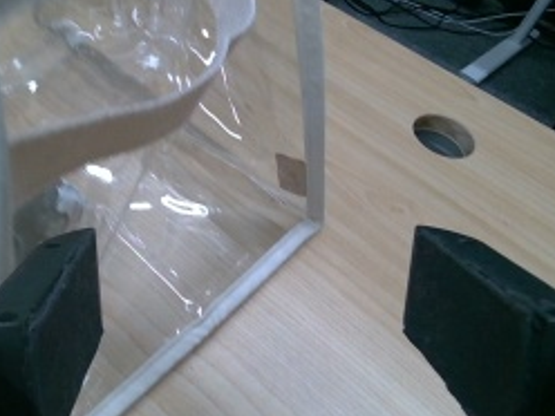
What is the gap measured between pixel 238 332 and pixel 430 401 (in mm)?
106

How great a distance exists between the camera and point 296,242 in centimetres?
30.0

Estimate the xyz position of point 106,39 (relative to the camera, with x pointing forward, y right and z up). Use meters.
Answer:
(0.389, -0.141, 0.139)

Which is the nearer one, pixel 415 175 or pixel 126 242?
pixel 126 242

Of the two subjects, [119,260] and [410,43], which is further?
[410,43]

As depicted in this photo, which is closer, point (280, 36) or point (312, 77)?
point (312, 77)

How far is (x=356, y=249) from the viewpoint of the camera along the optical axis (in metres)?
0.313

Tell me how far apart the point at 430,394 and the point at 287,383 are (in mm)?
76

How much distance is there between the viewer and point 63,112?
33.0 cm

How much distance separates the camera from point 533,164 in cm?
40.0

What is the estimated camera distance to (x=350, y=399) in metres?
0.253

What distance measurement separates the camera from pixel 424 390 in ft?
0.870

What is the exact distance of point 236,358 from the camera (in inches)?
9.90

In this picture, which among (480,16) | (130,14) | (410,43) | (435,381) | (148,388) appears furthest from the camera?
(480,16)

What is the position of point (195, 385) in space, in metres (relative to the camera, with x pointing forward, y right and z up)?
(0.238, -0.041, -0.089)

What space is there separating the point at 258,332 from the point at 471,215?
17.8cm

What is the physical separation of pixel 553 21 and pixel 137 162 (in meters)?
1.896

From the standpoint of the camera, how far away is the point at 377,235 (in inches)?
12.72

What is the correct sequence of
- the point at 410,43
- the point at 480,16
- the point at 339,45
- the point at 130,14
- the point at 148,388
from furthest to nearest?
the point at 480,16
the point at 410,43
the point at 339,45
the point at 130,14
the point at 148,388

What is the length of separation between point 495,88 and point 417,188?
1.389m

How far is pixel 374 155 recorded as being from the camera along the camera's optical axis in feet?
1.211

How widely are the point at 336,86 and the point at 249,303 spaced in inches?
8.50

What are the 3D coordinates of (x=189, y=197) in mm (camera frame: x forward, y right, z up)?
(308, -57, 6)
